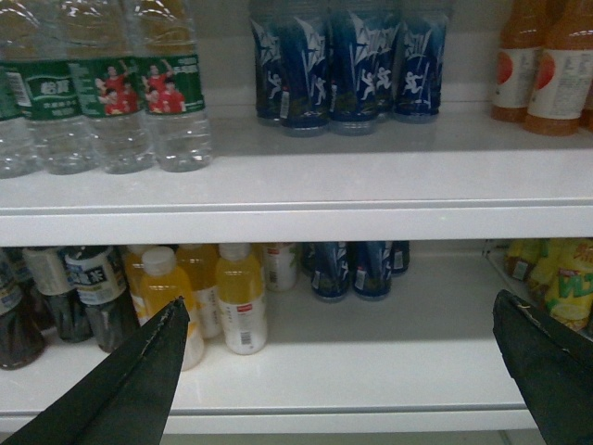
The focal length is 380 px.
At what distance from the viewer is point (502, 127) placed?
542 millimetres

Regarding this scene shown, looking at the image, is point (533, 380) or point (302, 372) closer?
point (533, 380)

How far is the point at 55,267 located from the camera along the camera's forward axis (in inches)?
20.41

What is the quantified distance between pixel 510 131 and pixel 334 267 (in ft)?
1.09

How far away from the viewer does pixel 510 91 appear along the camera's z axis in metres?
0.54

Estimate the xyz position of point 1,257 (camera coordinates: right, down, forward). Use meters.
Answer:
(-0.420, 0.035, 0.514)

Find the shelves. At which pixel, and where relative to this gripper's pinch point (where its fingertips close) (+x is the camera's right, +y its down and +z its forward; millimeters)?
[296, 222], offset (-16, -32, 234)

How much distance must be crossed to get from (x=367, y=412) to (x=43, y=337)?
1.647ft

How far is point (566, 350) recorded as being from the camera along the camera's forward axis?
2.97 inches

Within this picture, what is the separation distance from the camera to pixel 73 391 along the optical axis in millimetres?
69

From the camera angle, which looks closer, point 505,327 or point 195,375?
point 505,327

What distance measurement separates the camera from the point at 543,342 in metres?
0.08

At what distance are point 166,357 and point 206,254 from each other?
0.46 m

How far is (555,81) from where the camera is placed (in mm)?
470

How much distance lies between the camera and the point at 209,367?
544 mm

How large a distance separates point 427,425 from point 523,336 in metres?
0.48

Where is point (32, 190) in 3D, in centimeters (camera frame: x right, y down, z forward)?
(-27.4, -4.2, 37.5)

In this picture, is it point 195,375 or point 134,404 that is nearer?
point 134,404
